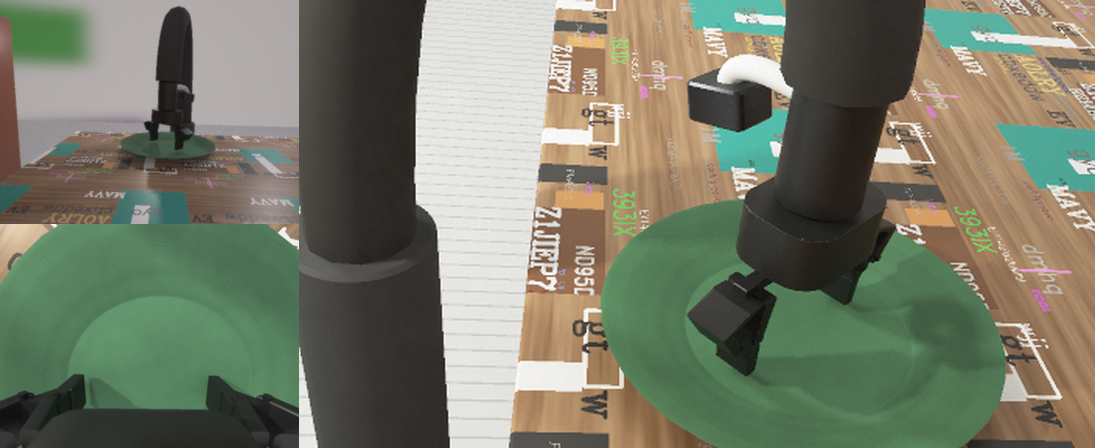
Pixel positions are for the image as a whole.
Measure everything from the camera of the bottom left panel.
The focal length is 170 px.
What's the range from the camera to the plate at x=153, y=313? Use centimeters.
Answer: 11.3
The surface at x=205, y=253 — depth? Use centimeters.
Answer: 9.7
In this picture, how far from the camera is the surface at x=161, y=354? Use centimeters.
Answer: 12.0
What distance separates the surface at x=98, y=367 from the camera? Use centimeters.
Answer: 12.3
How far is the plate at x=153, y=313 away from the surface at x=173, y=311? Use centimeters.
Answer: 1.4
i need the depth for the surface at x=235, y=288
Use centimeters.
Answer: 10.4
